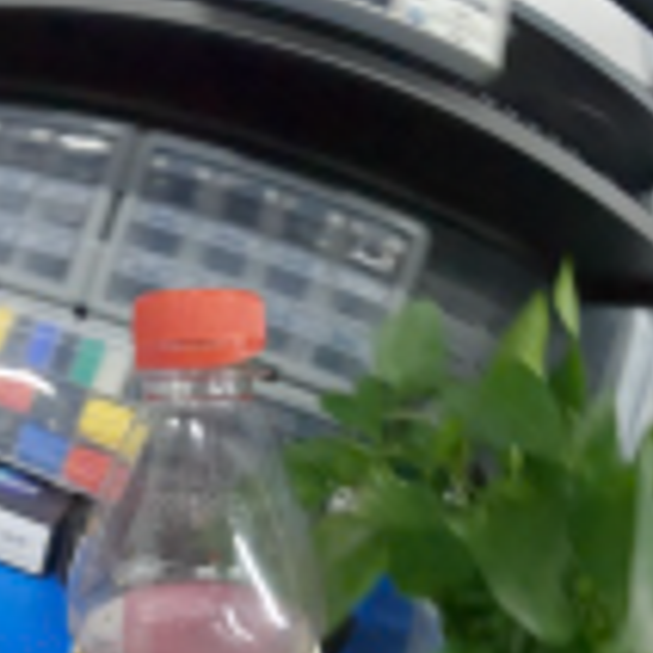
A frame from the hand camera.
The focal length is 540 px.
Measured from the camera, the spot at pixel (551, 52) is 486 millimetres away.
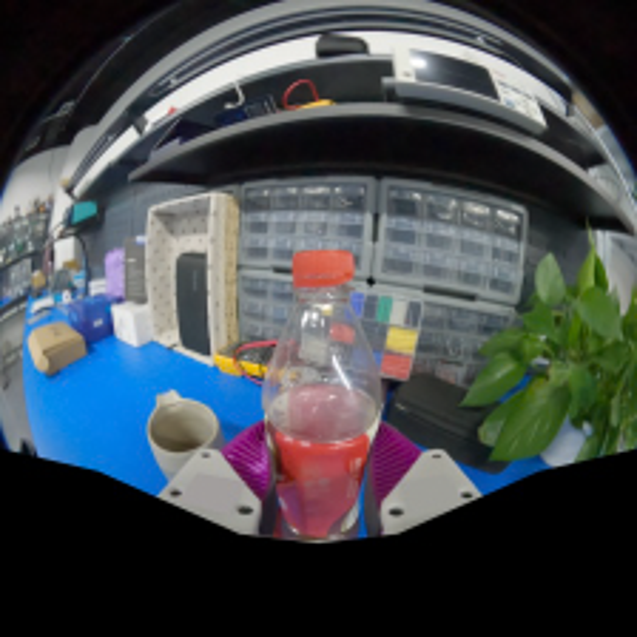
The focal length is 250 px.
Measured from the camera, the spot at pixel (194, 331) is 476 millimetres away.
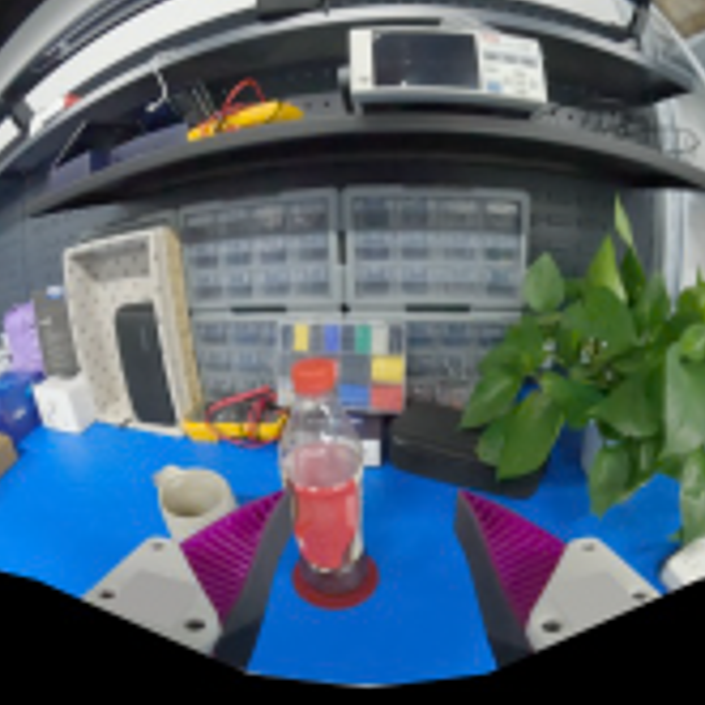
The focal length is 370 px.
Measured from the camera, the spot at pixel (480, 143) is 400 millimetres away.
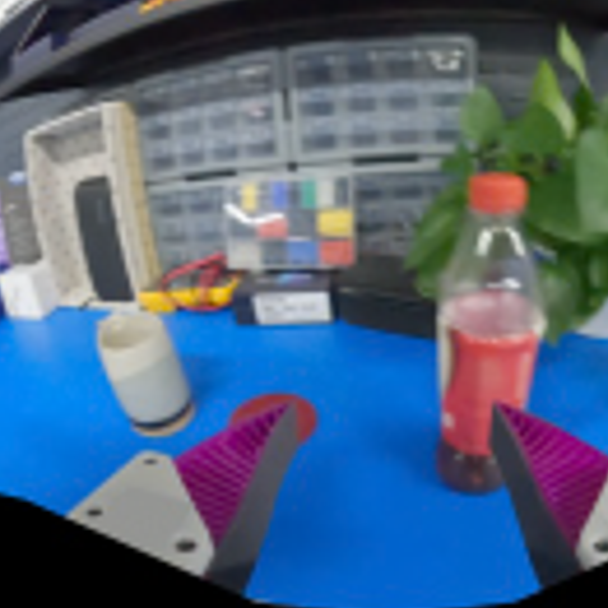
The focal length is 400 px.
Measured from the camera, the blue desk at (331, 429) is 363 millimetres away.
